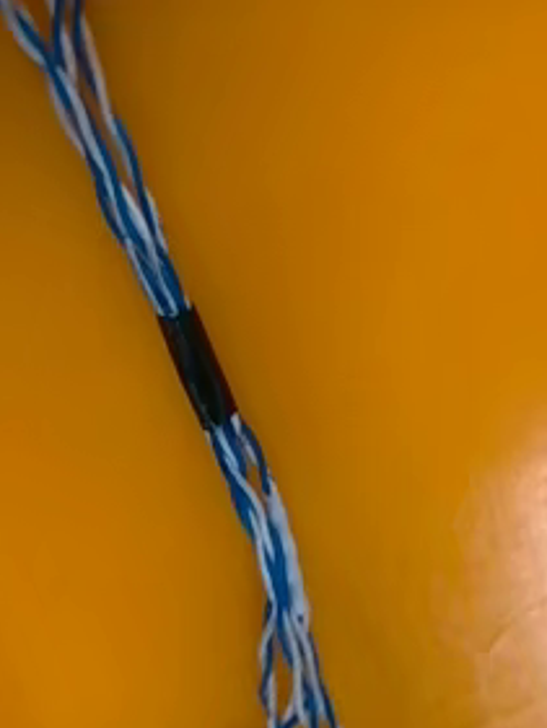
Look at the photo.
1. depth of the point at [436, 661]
Roughly 165 millimeters.
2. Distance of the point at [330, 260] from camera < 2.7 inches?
No.
